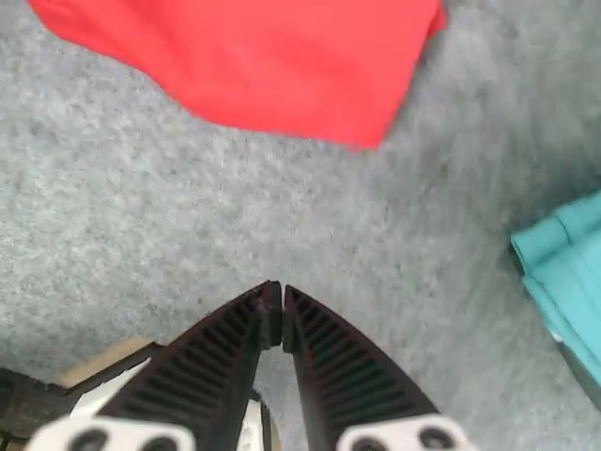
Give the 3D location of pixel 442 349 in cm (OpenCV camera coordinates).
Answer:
(7.0, 6.5, 22.4)

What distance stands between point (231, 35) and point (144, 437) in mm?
141

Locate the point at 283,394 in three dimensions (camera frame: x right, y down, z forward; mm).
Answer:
(-14, 92, 231)

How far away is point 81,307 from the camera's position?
0.21 meters

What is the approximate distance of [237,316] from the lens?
0.384 ft

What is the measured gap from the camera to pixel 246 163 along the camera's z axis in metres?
0.19

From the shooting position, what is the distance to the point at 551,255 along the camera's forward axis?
17.8 centimetres

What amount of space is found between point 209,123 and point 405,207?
0.09m

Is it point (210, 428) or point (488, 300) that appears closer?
point (210, 428)

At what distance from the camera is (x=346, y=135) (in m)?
0.18

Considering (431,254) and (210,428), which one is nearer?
(210,428)

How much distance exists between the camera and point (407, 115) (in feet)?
0.59

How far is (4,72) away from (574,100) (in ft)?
0.77

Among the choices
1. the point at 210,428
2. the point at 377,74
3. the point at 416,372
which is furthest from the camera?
the point at 416,372

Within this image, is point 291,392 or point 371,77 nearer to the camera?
point 371,77

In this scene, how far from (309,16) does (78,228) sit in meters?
0.14

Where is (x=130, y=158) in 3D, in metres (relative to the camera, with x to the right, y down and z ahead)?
(-0.078, -0.029, 0.185)

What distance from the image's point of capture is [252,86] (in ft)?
0.55

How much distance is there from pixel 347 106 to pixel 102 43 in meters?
0.10

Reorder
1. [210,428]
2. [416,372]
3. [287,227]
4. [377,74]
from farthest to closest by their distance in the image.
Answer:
[416,372] → [287,227] → [377,74] → [210,428]

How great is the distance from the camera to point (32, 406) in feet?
0.77

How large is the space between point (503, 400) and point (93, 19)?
0.27 meters

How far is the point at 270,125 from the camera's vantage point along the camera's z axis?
0.17 m
